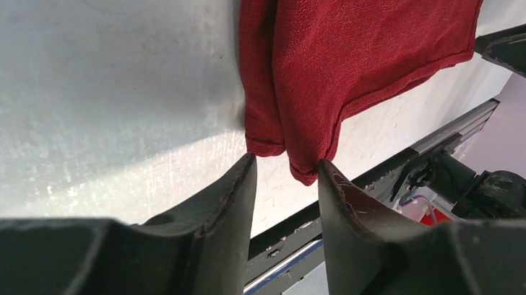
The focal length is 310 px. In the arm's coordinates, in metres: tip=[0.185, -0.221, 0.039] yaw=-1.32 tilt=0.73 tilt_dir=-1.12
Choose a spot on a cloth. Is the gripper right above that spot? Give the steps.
Cloth: pixel (357, 19)
Spot straight below the gripper: (257, 139)
Gap right in the image ≈ 0.073 m
Gap up in the image ≈ 0.043 m
Image right, in the arm's axes = (cos(yaw), sin(yaw)) = (cos(-1.32), sin(-1.32)) = (0.248, -0.969)
Image up, in the arm's axes = (-sin(yaw), cos(yaw)) = (0.969, 0.248)
Move = gap right × image right + gap up × image up = 0.073 × (0.248, -0.969) + 0.043 × (0.969, 0.248) = (0.060, -0.060) m
Target = tip + move = (0.185, -0.221) + (0.060, -0.060) = (0.245, -0.281) m
Length of the move = √(0.060² + (-0.060)²) = 0.085 m
Lined up (within 0.02 m)? 0.085 ≥ 0.02, so no
